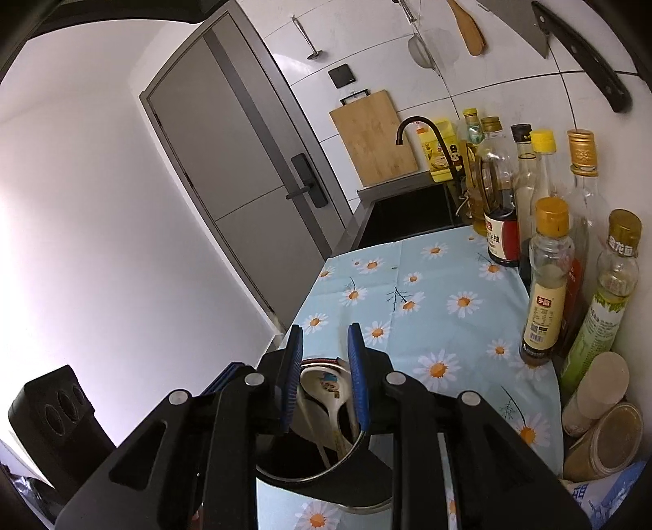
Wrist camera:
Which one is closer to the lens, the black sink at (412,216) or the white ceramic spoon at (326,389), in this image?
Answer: The white ceramic spoon.
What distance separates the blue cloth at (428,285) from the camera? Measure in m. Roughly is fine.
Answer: Approximately 0.44 m.
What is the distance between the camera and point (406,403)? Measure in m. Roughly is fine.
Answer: Approximately 0.07 m.
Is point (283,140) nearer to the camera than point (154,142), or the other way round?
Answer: Point (283,140).
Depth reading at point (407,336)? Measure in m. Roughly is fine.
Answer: Approximately 0.37 m.
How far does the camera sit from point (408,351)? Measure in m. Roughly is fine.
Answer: Approximately 0.34 m.
